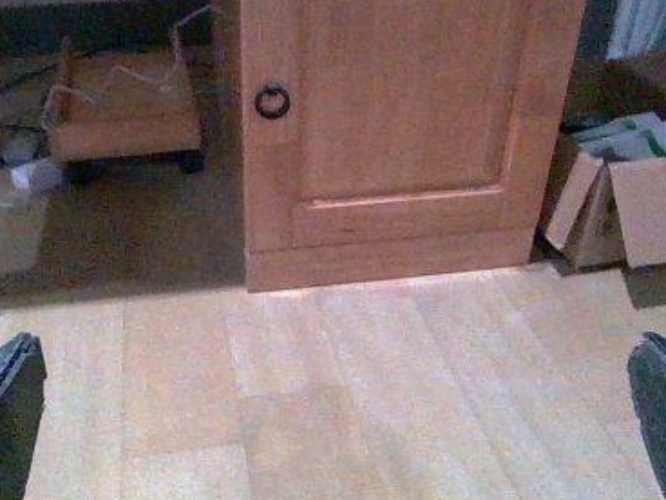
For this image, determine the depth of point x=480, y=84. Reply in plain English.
Looks like 88.5cm.
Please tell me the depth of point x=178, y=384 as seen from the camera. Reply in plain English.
That's 85.5cm.
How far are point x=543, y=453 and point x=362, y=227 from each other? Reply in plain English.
~34.0cm
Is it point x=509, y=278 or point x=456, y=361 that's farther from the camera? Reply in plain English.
Looks like point x=509, y=278.
